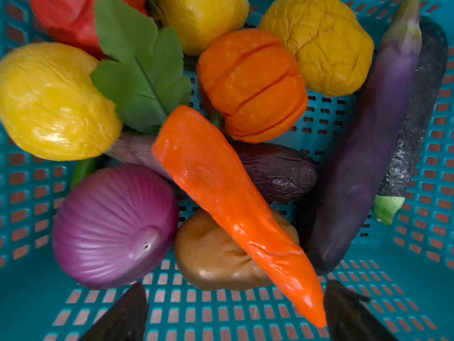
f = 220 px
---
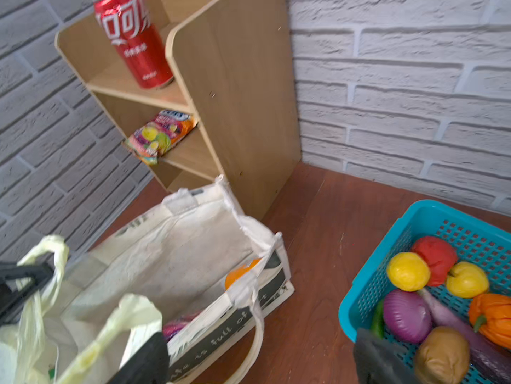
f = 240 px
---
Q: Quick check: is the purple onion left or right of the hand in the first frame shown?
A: Left.
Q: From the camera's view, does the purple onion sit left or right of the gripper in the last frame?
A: Right.
